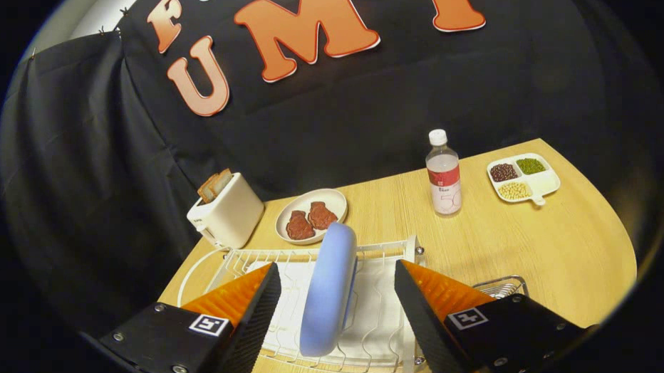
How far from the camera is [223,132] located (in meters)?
0.731

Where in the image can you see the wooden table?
[553, 246]

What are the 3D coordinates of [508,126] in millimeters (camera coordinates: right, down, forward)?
(509, -187, 509)

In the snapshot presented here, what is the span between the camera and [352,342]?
0.912ft

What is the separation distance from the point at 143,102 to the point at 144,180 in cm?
38.9

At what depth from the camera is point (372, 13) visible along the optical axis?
0.406 meters

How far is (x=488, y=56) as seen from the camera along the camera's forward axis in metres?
0.401

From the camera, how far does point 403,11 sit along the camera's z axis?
1.254 feet

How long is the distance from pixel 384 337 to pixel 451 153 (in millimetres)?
350

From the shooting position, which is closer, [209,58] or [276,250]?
[276,250]

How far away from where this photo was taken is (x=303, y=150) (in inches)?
28.05

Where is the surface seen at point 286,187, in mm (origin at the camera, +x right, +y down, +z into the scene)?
(-163, 6, 830)

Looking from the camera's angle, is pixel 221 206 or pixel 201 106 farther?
pixel 201 106

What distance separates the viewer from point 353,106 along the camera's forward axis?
58.5cm

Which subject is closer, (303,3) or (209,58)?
(303,3)

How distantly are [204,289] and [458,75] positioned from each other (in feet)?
2.894

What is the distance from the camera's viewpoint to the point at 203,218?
48.2 centimetres

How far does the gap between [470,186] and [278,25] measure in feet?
2.201
